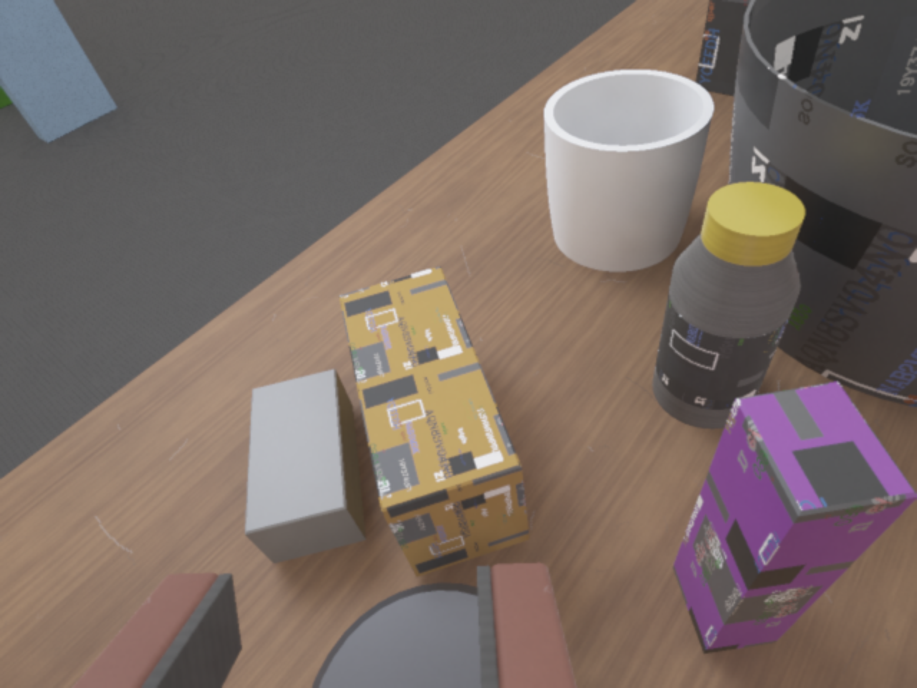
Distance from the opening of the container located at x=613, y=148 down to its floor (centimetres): 8
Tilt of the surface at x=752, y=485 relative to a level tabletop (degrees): 90
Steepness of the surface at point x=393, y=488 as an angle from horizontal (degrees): 0
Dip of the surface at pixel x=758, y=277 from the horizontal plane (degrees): 65
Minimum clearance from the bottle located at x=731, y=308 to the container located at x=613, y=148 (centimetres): 6
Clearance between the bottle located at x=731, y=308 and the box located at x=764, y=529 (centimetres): 6
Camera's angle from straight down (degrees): 42
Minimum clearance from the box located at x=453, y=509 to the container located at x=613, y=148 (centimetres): 9
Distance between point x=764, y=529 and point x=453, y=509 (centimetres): 10
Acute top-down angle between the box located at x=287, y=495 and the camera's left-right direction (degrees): 78
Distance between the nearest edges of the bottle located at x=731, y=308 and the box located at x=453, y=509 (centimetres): 8
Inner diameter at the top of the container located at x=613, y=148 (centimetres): 7
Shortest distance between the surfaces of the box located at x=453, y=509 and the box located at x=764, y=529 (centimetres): 6
